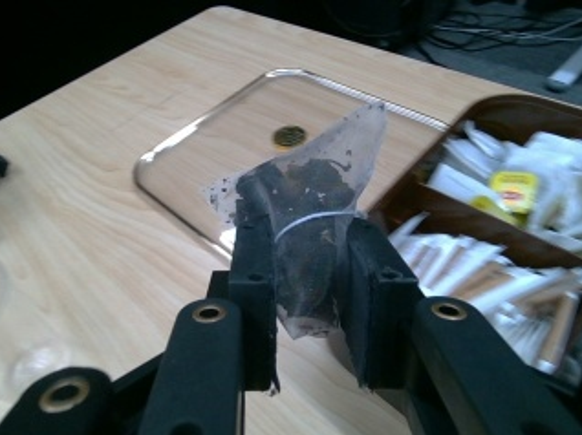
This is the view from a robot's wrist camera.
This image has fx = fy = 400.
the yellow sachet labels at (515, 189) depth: 278 millimetres.
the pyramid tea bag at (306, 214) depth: 101 millimetres.
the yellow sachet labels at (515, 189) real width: 32 millimetres.
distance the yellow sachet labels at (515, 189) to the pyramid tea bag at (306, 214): 242 millimetres.
